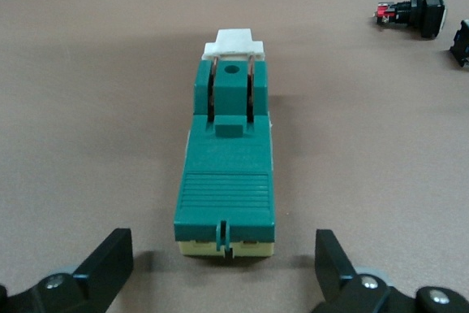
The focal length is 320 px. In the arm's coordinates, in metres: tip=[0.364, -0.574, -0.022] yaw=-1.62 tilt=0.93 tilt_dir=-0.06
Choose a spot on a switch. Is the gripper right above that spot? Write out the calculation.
Switch: pixel (227, 175)
Where the gripper would land: (224, 248)
Offset right in the image ≈ 0.002 m
Offset up in the image ≈ 0.016 m
Image right, in the arm's axes = (cos(yaw), sin(yaw)) = (cos(-1.62), sin(-1.62)) = (-0.049, -0.999)
Image up, in the arm's axes = (-sin(yaw), cos(yaw)) = (0.999, -0.049)
Move = offset right × image right + offset up × image up = 0.002 × (-0.049, -0.999) + 0.016 × (0.999, -0.049) = (0.016, -0.003) m
Target = tip + move = (0.364, -0.574) + (0.016, -0.003) = (0.380, -0.577) m
Length of the move = √(0.016² + (-0.003)²) = 0.016 m
Lined up (within 0.02 m)? 0.016 < 0.02, so yes
